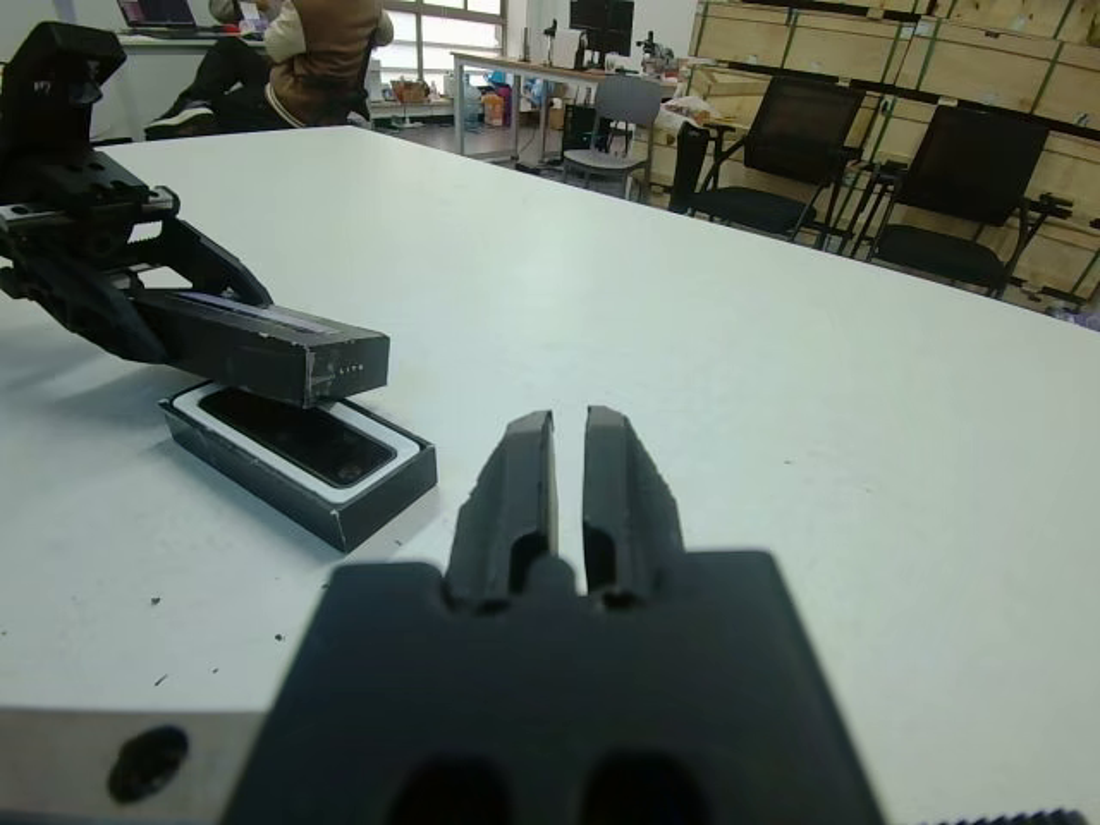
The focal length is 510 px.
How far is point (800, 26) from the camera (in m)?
2.377
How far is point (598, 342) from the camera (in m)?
0.341
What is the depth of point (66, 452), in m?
0.205
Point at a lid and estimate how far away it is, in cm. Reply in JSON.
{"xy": [258, 342], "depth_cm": 19.8}
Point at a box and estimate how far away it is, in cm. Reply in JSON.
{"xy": [327, 488], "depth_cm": 17.6}
